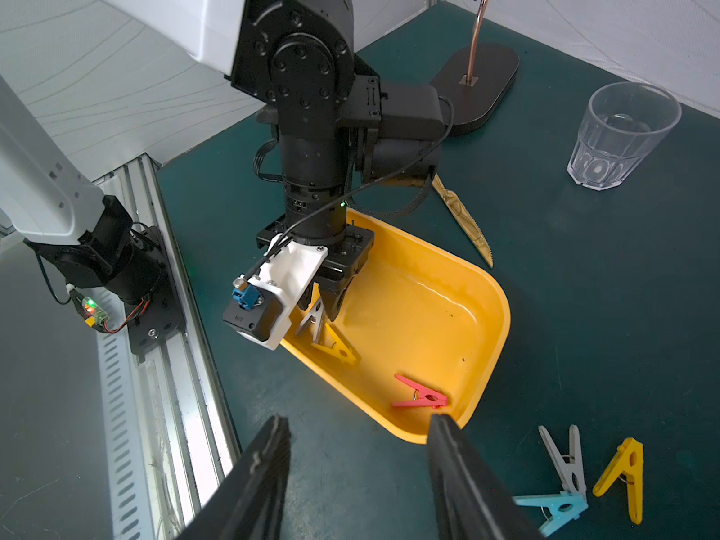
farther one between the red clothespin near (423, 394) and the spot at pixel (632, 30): The spot at pixel (632, 30)
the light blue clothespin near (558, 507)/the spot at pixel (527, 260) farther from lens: The spot at pixel (527, 260)
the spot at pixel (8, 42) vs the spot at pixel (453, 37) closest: The spot at pixel (8, 42)
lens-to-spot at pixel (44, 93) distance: 0.463 m
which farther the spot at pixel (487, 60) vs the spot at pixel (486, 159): The spot at pixel (487, 60)
